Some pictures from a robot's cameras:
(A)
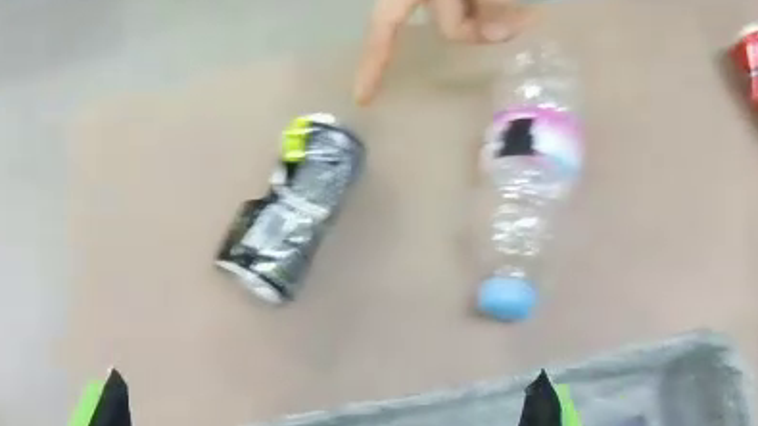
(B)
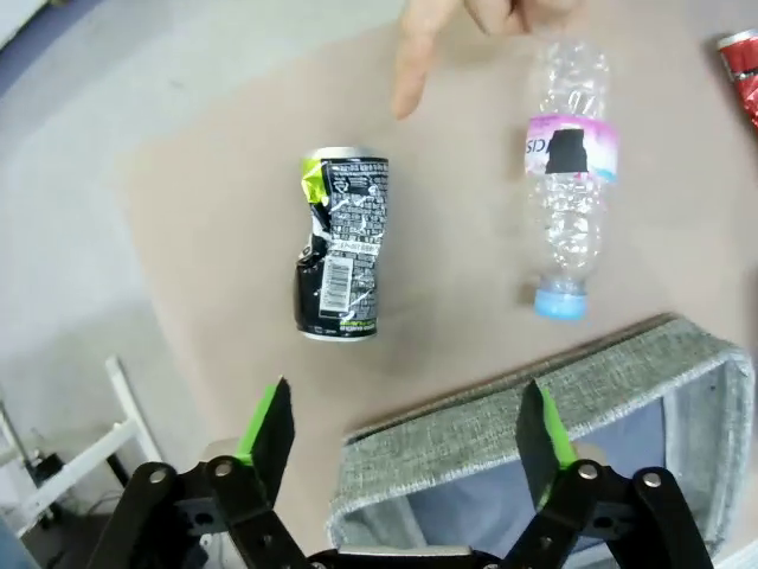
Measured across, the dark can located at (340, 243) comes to 0.040 m.
